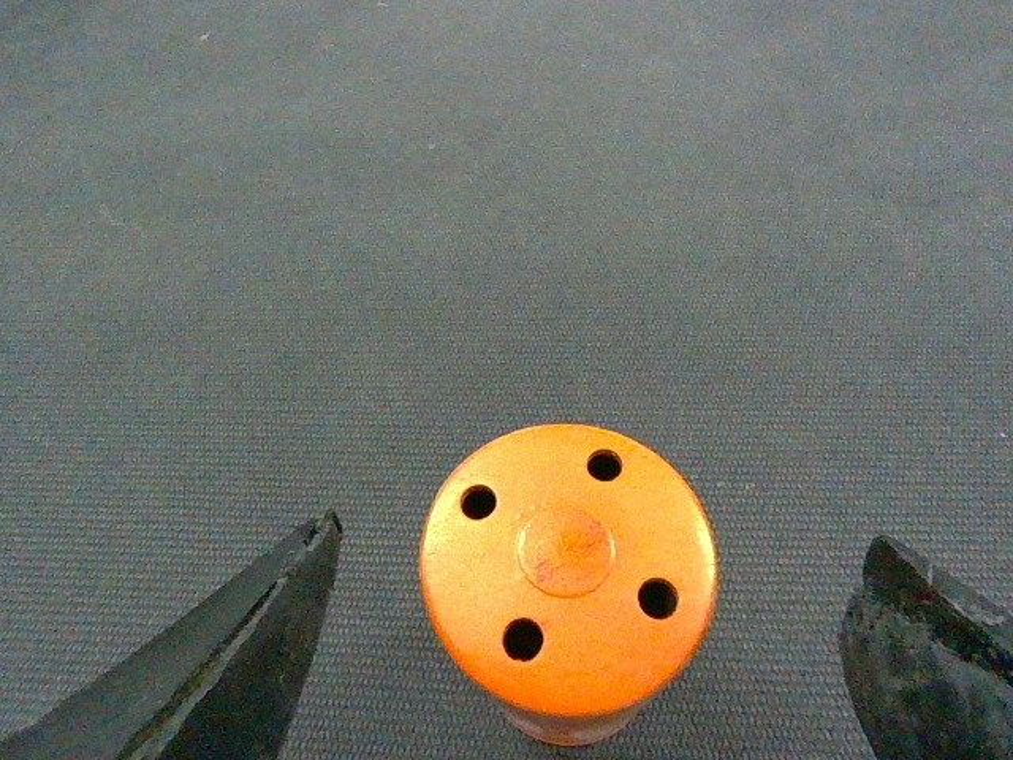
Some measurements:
| the orange cap grasp width (centimeters) | 4.3 |
